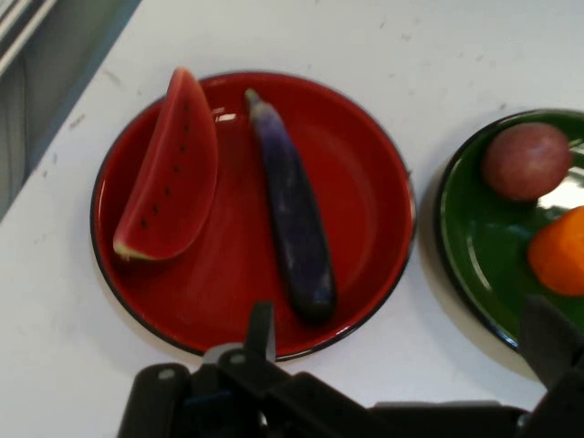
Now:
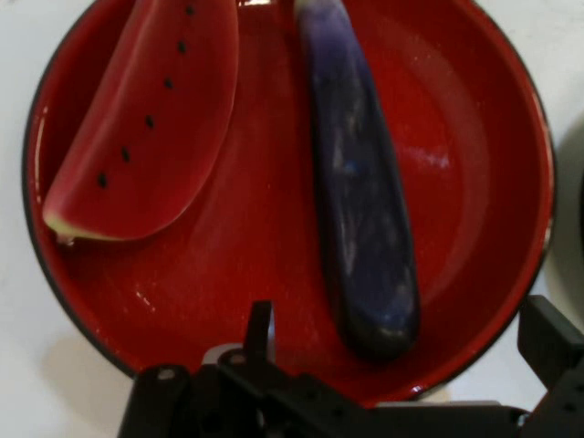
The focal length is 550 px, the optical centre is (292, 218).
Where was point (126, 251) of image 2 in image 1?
[154, 275]
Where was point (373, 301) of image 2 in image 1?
[307, 286]
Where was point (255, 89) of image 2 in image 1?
[231, 169]
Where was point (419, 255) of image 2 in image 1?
[340, 263]
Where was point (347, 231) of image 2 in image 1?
[289, 246]
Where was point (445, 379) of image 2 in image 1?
[354, 329]
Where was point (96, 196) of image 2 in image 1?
[140, 234]
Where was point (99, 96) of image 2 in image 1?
[139, 178]
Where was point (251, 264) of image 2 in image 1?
[234, 278]
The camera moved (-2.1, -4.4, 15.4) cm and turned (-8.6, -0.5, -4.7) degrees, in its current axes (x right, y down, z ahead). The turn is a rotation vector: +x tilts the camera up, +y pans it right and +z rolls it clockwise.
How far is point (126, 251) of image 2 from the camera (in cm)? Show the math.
Match in image 1: (154, 275)
Lens distortion: small
With the camera's turn undone = (154, 275) rotated by (8.6, 0.5, 4.7) degrees = (159, 181)
Parallax in y = 181 - 251 = -70 px
Pixels from centre = 181 - 218 = -37 px
Depth = (focal length × move down - pixels from centre × move ahead) / parallax = (550 × (-4.4) - (-37) × 15.4) / (-70) = (-2420 - (-569.8)) / (-70) = -1850.2 / (-70) = 26.4 cm
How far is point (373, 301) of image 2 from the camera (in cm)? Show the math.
Match in image 1: (307, 286)
Lens distortion: small
With the camera's turn undone = (307, 286) rotated by (8.6, 0.5, 4.7) degrees = (309, 204)
Parallax in y = 204 - 301 = -97 px
Pixels from centre = 204 - 218 = -14 px
Depth = (focal length × move down - pixels from centre × move ahead) / parallax = (550 × (-4.4) - (-14) × 15.4) / (-97) = (-2420 - (-215.6)) / (-97) = -2204.4 / (-97) = 22.7 cm
